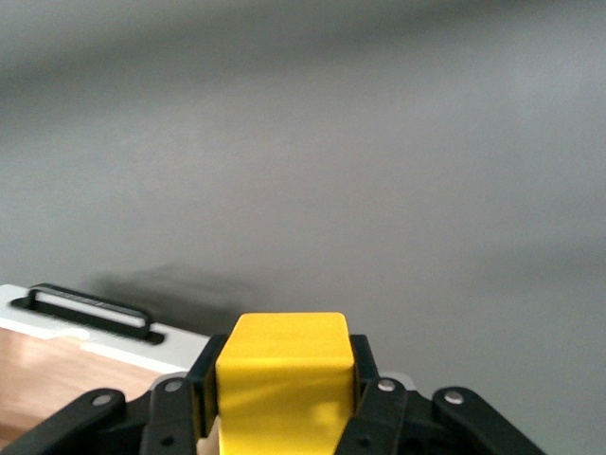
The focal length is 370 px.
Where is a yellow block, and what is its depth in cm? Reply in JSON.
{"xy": [285, 364], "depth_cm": 12.7}
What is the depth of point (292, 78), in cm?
49.9
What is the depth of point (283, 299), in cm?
56.9
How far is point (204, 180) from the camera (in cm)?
54.6
